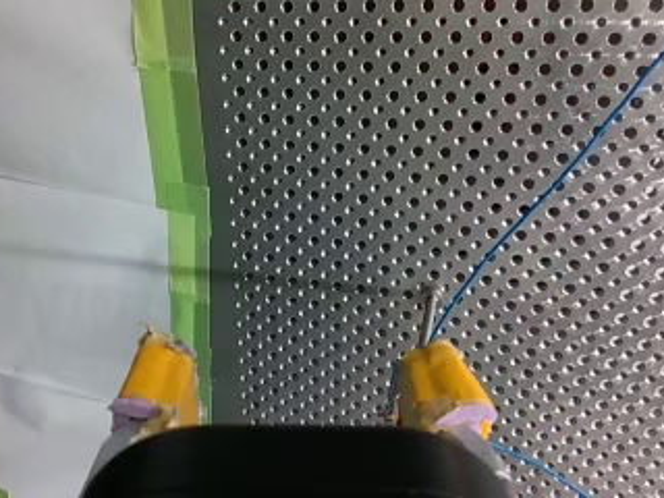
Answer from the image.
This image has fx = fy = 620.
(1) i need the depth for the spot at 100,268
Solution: 591 millimeters.
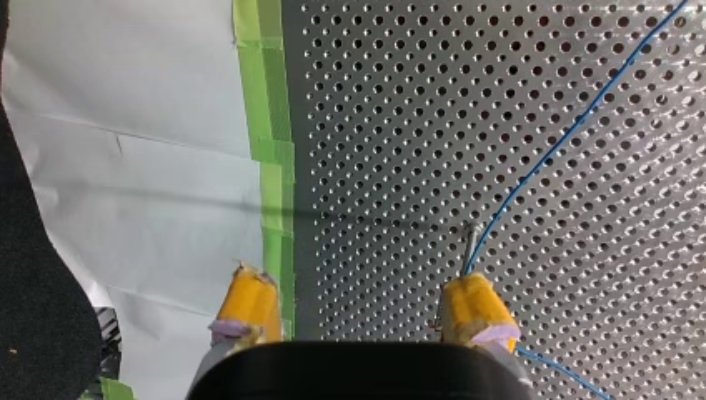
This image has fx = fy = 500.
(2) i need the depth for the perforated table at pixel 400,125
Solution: 487 millimeters.
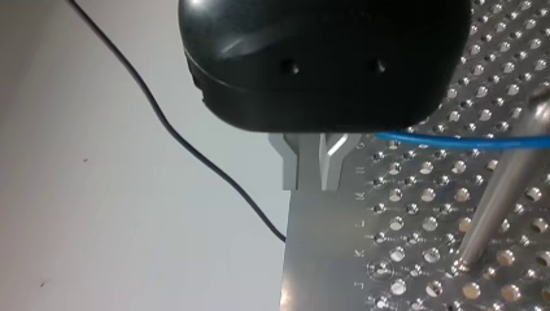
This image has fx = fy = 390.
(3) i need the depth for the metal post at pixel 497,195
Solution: 152 millimeters.
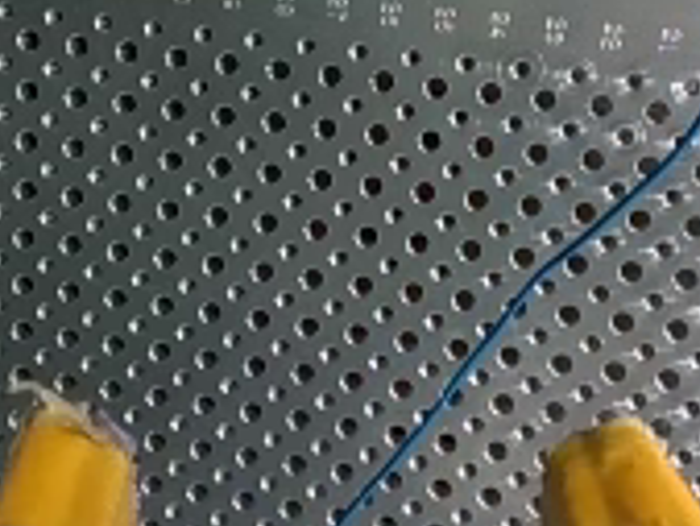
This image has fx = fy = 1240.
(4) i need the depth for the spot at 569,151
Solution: 460 millimeters.
